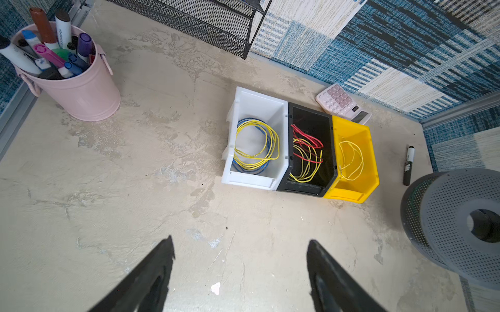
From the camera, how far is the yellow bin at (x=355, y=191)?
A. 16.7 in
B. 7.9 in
A. 16.7 in
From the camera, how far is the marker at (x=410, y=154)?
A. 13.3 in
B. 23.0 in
B. 23.0 in
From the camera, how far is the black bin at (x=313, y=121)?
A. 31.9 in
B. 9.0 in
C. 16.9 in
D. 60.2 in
C. 16.9 in
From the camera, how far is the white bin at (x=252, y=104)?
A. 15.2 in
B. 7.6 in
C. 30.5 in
A. 15.2 in
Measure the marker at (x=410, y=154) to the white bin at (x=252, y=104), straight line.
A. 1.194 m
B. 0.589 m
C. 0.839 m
B. 0.589 m
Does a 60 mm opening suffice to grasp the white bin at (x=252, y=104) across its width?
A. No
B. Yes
A. No
